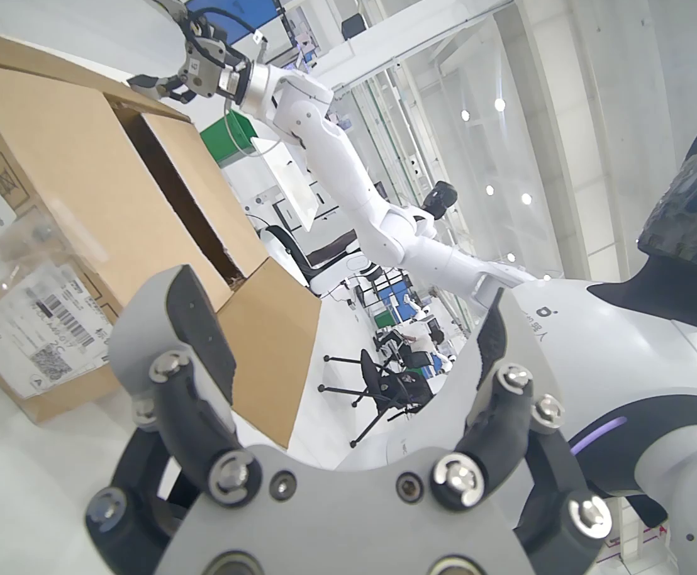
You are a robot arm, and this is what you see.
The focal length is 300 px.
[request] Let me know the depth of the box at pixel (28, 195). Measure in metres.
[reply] Close to 0.177 m.
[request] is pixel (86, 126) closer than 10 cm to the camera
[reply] Nope.
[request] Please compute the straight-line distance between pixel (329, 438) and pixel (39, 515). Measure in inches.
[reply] Best guess: 90.3 in.
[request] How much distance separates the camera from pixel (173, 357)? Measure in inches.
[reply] Close to 3.1 in.
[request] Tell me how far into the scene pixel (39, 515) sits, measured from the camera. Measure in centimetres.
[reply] That's 22.3 cm.
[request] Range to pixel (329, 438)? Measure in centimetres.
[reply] Approximately 230.2 cm.
